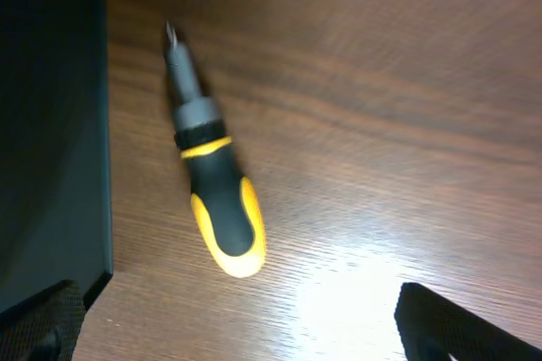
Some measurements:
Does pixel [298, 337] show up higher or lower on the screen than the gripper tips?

lower

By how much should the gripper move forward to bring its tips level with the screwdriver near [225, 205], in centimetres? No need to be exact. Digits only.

6

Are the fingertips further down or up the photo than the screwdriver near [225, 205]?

down

